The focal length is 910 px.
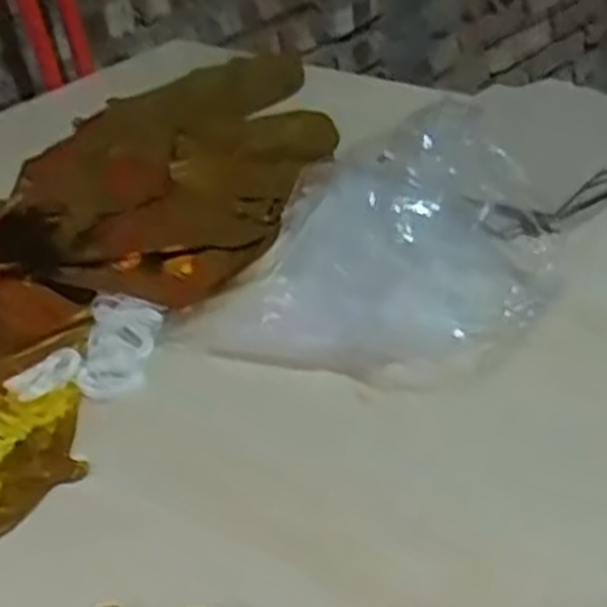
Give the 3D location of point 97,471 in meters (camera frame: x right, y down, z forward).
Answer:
(-0.117, 0.097, 0.524)

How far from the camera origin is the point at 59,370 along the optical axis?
1.938ft

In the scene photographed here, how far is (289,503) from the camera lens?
480mm

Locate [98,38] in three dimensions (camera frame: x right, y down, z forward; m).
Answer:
(-0.256, -0.332, 1.199)

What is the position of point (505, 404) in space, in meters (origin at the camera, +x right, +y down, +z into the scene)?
(0.119, 0.060, 0.524)

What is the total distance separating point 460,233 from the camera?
64.5 cm

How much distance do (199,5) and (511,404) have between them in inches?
38.05

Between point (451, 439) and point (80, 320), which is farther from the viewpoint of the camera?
point (80, 320)

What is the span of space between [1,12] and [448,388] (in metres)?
0.806

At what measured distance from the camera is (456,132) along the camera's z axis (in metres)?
0.611

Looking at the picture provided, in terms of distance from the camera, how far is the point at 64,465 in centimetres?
52.6

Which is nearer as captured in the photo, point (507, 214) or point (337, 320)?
point (337, 320)

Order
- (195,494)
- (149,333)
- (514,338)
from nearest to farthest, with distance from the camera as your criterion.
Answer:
(195,494)
(514,338)
(149,333)

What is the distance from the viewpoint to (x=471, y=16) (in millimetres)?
1771

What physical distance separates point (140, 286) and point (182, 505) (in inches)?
8.93

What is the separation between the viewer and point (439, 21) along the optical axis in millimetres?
1640

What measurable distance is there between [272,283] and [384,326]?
83 mm

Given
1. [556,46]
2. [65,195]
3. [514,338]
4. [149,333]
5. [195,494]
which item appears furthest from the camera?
[556,46]

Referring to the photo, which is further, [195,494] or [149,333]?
[149,333]

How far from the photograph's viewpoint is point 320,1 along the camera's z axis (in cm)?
145.8

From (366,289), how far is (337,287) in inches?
0.74

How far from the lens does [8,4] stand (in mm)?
1103

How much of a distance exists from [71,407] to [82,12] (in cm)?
73.8
